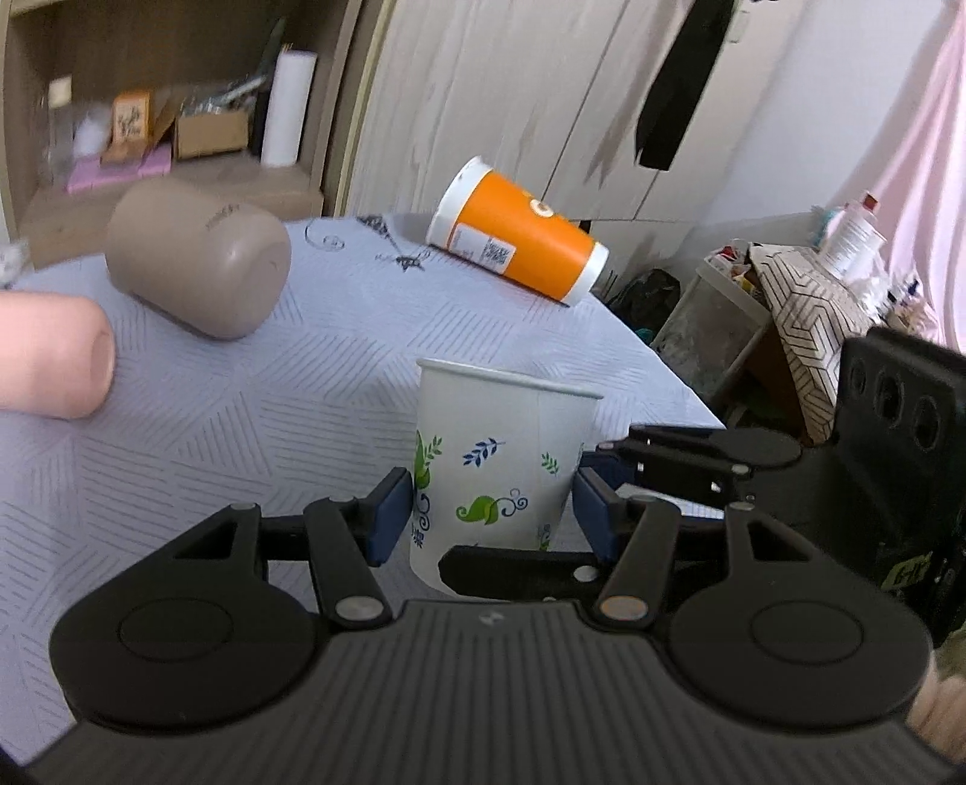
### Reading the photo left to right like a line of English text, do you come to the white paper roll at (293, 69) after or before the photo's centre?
before

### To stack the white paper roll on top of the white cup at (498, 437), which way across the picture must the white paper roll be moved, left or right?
right

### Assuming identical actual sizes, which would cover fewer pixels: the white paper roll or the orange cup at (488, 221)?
the white paper roll

